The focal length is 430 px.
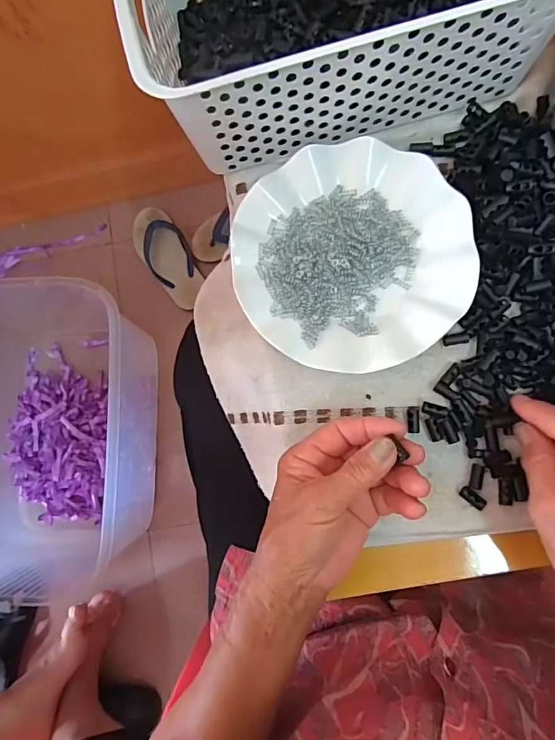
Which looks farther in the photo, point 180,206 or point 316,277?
point 180,206

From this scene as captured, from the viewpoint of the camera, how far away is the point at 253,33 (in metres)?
0.335

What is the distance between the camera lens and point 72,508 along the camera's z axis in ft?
2.757

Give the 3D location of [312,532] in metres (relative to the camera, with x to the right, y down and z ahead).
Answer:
(0.022, 0.101, 0.272)

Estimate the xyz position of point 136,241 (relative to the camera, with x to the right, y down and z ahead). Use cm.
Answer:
(-29.1, -26.5, 90.0)

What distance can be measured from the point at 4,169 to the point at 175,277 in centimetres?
35.7

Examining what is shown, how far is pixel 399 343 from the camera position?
333 millimetres

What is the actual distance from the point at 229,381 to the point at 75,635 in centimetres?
58.2

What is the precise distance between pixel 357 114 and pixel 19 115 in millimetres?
690

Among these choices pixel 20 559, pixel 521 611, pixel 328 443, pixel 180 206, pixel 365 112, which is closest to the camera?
pixel 328 443

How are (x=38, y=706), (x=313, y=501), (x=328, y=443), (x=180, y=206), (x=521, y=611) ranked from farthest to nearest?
1. (x=180, y=206)
2. (x=38, y=706)
3. (x=521, y=611)
4. (x=328, y=443)
5. (x=313, y=501)

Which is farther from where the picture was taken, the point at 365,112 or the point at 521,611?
the point at 521,611

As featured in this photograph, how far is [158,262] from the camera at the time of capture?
2.909 feet

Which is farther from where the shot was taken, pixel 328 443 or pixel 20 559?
pixel 20 559

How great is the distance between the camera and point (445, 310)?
1.085 ft

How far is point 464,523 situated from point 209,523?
0.833 feet

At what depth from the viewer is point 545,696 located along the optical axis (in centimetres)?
32.4

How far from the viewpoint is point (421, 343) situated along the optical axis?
0.328 m

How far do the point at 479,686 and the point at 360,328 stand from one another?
268 mm

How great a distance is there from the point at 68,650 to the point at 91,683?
0.082m

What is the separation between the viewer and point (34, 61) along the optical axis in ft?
2.290

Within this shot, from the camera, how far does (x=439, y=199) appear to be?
340mm

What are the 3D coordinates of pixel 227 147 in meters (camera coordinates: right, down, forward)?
(-0.039, -0.175, 0.342)
